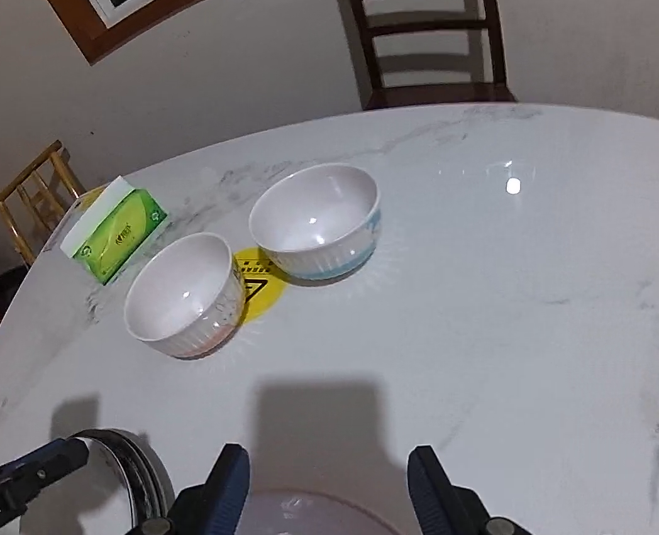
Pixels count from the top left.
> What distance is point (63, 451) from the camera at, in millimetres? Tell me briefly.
The camera is separated from point (63, 451) by 168mm.
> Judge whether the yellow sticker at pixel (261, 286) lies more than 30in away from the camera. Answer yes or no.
No
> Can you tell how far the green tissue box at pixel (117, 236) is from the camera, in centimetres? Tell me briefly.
The range from the camera to the green tissue box at pixel (117, 236) is 46.5cm.
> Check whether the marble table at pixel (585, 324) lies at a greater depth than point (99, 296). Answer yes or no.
No
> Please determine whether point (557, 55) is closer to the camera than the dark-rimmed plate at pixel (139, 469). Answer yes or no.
No
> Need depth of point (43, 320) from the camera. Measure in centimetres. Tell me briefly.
From the lens, point (43, 320) is about 49.1cm away.
